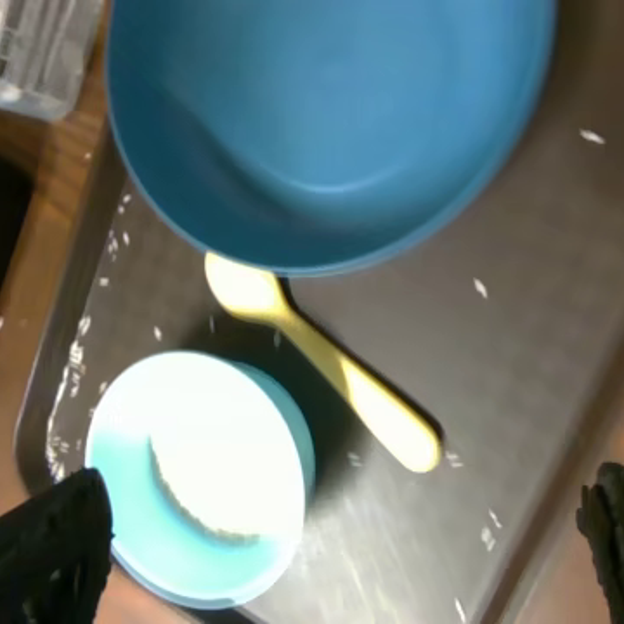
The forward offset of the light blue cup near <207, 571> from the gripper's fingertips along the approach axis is one hundred thirty-two millimetres.
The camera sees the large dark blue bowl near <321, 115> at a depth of two hundred eighty-five millimetres.
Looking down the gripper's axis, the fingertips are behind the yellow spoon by two hundred two millimetres.
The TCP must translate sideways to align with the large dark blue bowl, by ten millimetres to the left.
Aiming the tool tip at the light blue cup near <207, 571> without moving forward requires sixty-seven millimetres to the left and one hundred sixty-nine millimetres down.
